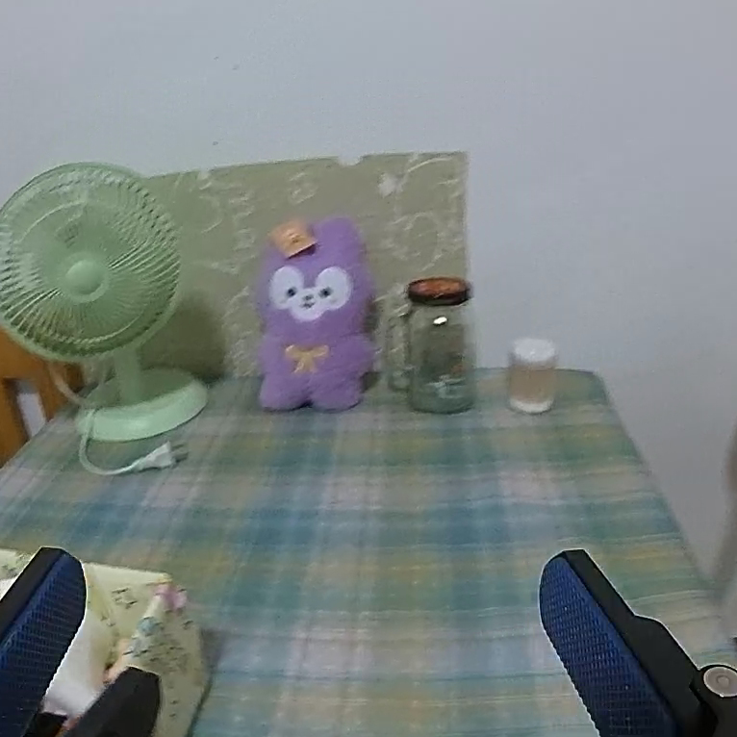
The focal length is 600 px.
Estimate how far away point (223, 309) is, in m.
0.78
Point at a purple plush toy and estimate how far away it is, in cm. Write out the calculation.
Location: (313, 296)
Endpoints: (314, 223), (316, 407)
Span in the image = sqrt((316 - 314)**2 + (407 - 223)**2) = 184 px
Real span ~ 22.0 cm
Distance from the camera = focal length * real span / span in the image = 600 * 22.0 / 184 = 71.7 cm
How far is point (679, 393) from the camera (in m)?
0.73
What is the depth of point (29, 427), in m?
0.91
